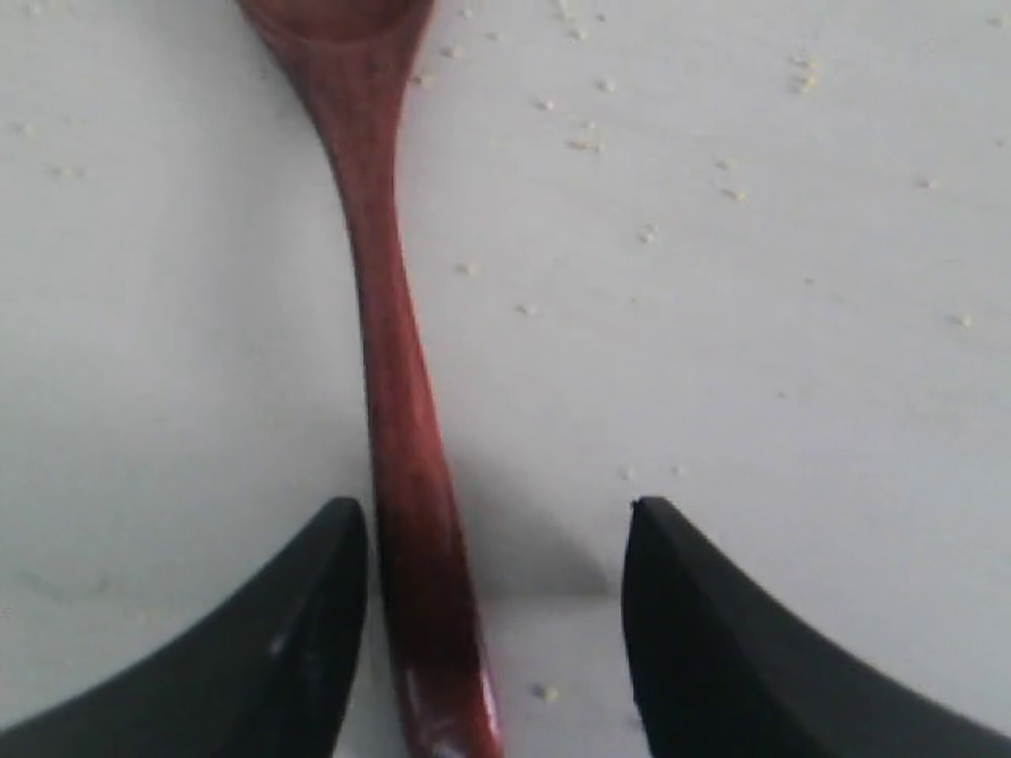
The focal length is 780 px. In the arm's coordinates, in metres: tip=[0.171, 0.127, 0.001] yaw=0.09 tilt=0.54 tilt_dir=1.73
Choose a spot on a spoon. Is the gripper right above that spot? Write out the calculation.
Spoon: pixel (345, 54)
Where the gripper would land: (500, 546)
Offset right in the picture ≈ -0.030 m
Offset up in the picture ≈ 0.088 m
Picture right, in the arm's axes = (cos(yaw), sin(yaw)) = (cos(0.09), sin(0.09)) = (0.996, 0.090)
Picture up, in the arm's axes = (-sin(yaw), cos(yaw)) = (-0.090, 0.996)
Move = offset right × picture right + offset up × picture up = -0.030 × (0.996, 0.090) + 0.088 × (-0.090, 0.996) = (-0.038, 0.085) m
Target = tip + move = (0.171, 0.127) + (-0.038, 0.085) = (0.133, 0.212) m
Distance to move = √((-0.038)² + 0.085²) = 0.093 m
Lined up (within 0.02 m)? 0.093 ≥ 0.02, so no
